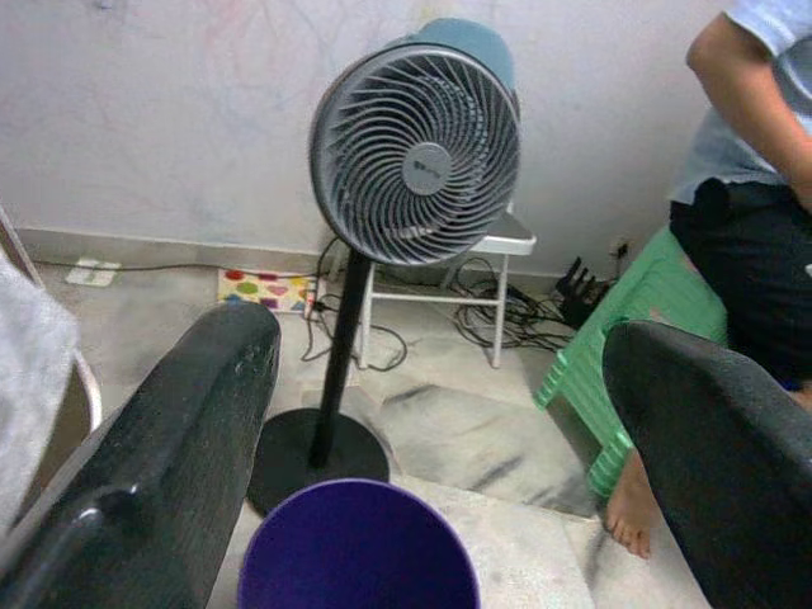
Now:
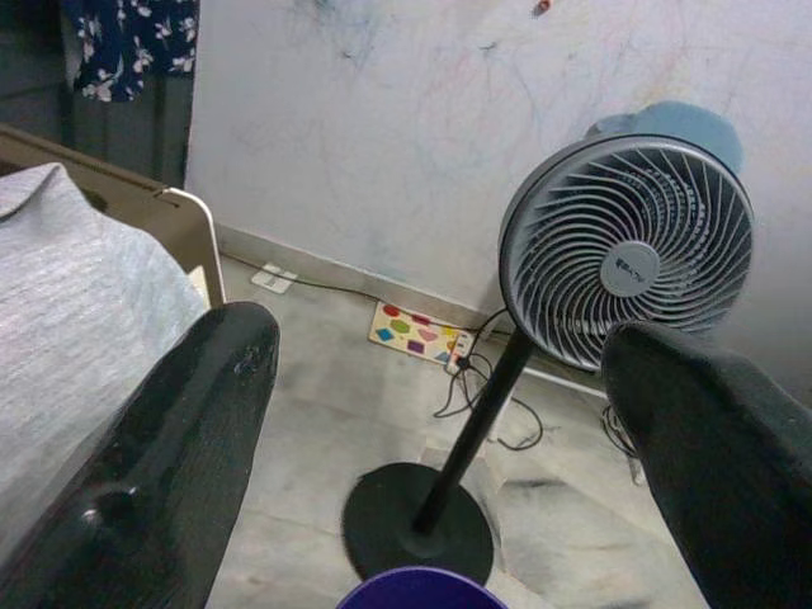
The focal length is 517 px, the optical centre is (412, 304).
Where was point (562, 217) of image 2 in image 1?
[358, 133]
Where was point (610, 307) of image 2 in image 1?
[420, 207]
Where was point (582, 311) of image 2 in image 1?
[398, 216]
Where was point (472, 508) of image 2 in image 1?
[359, 430]
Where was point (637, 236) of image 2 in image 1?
[426, 138]
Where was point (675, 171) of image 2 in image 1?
[442, 73]
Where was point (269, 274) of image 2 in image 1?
[86, 269]
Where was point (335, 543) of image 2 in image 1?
hidden
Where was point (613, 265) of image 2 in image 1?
[412, 168]
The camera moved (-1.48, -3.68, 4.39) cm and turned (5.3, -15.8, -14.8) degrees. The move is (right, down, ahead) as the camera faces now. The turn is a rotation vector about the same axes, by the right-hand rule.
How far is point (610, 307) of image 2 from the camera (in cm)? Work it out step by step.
In image 1: (420, 207)
Lens distortion: small
Corrected for the turn = (420, 207) rotated by (-5.3, 15.8, 14.8) degrees = (584, 276)
Parallax in y = 276 - 307 = -31 px
Pixels from centre = 276 - 304 = -28 px
Depth = (focal length * move down - pixels from centre * move ahead) / parallax = (517 * (-3.68) - (-28) * 4.39) / (-31) = (-1902.56 - (-122.92)) / (-31) = -1779.64 / (-31) = 57.4 cm
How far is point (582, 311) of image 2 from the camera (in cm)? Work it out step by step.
In image 1: (398, 216)
Lens distortion: small
Corrected for the turn = (398, 216) rotated by (-5.3, 15.8, 14.8) degrees = (559, 280)
Parallax in y = 280 - 311 = -31 px
Pixels from centre = 280 - 304 = -24 px
Depth = (focal length * move down - pixels from centre * move ahead) / parallax = (517 * (-3.68) - (-24) * 4.39) / (-31) = (-1902.56 - (-105.36)) / (-31) = -1797.2 / (-31) = 58.0 cm
